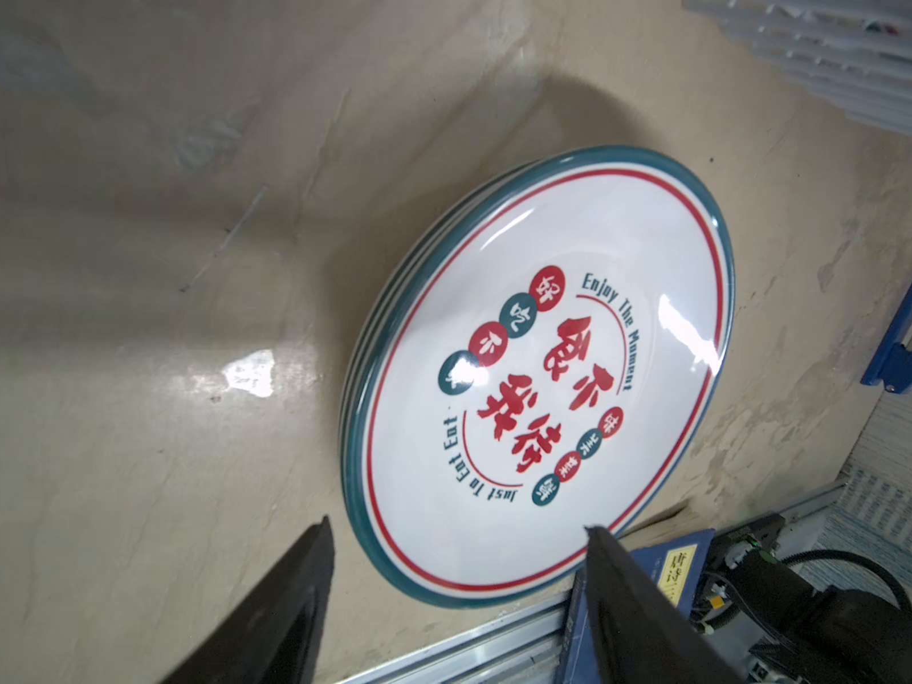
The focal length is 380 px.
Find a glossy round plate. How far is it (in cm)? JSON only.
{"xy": [538, 362], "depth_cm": 17.3}
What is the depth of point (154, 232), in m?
0.111
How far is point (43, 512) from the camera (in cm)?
12.2
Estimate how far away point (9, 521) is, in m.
0.118
